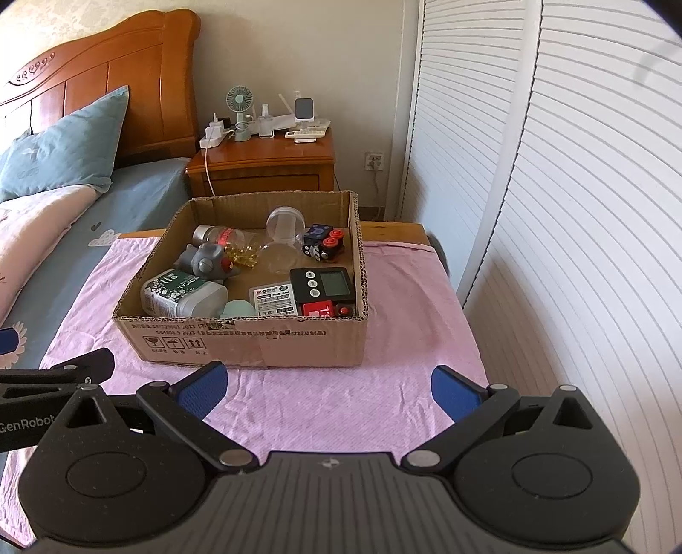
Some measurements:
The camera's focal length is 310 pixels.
The z-distance from the camera to the wrinkled pink cloth cover @ column 397, row 298 is 15.4 inches.
The segment joining the surface at column 572, row 192 and the brown corrugated cardboard box @ column 256, row 341 has a length of 18.0 inches.
The real-world distance between the wrinkled pink cloth cover @ column 397, row 298 and the orange wooden nightstand @ column 264, row 166 is approximately 27.7 inches.
The segment joining the surface at column 404, row 186 and the surface at column 222, row 406 has a length of 50.0 inches.
In this image, the depth of the orange wooden nightstand @ column 264, row 166 is roughly 35.6 inches.
